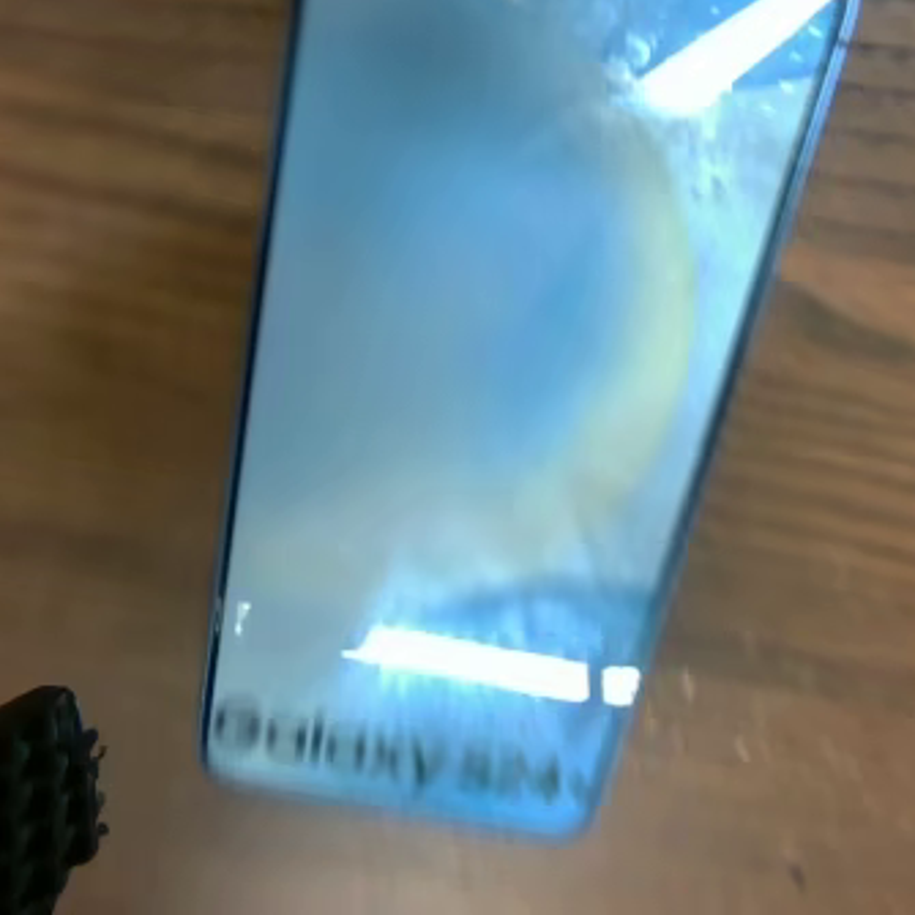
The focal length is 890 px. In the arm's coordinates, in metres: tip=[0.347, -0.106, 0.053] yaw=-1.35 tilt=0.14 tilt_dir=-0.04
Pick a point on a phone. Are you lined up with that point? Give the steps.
Phone: at (558, 86)
Going straight down, the gripper lands at: (499, 524)
Gap right in the image ~ 0.008 m
Gap up in the image ~ 0.068 m
Image right, in the arm's axes = (cos(yaw), sin(yaw)) = (cos(-1.35), sin(-1.35)) = (0.219, -0.976)
Image up, in the arm's axes = (-sin(yaw), cos(yaw)) = (0.976, 0.219)
Move = gap right * image right + gap up * image up = 0.008 * (0.219, -0.976) + 0.068 * (0.976, 0.219) = (0.068, 0.007) m
New position = tip + move = (0.347, -0.106) + (0.068, 0.007) = (0.415, -0.099) m
Length of the move = sqrt(0.068**2 + 0.007**2) = 0.068 m
Lined up (within 0.02 m)? 0.068 >= 0.02, so no
